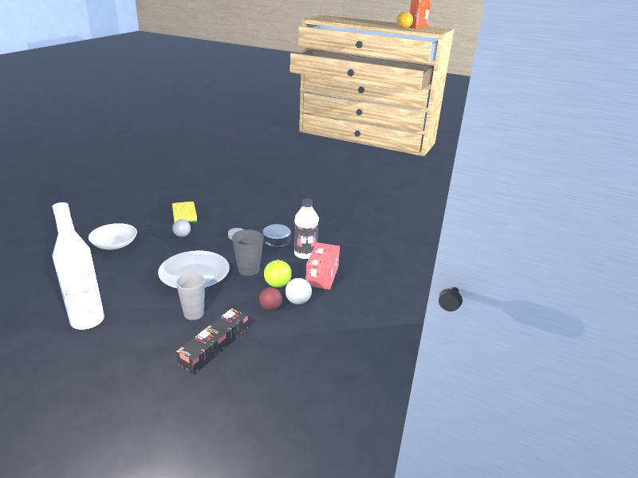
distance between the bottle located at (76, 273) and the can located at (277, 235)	583 millimeters.
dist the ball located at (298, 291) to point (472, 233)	731 millimeters.
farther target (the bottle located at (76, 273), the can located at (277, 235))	The can.
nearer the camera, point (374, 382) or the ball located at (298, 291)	Point (374, 382).
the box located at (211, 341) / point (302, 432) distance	287 millimeters.
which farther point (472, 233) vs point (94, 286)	Point (94, 286).
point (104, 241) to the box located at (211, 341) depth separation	401 millimeters.
